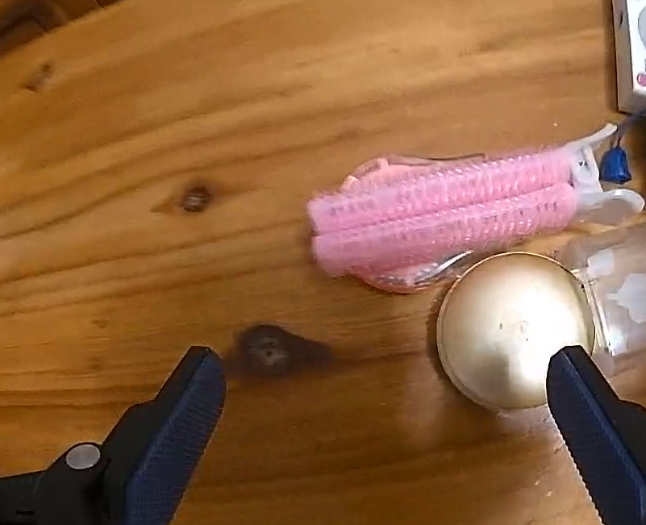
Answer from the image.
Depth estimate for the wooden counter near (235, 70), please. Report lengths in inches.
8.1 inches
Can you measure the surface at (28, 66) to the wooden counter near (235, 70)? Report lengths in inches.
5.6 inches
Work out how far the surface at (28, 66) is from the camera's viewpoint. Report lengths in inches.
9.3 inches
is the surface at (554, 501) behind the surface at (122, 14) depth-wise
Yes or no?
No
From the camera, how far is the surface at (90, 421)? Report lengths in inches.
7.3 inches
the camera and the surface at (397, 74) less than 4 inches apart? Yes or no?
No
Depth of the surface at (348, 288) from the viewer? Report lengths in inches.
7.0 inches
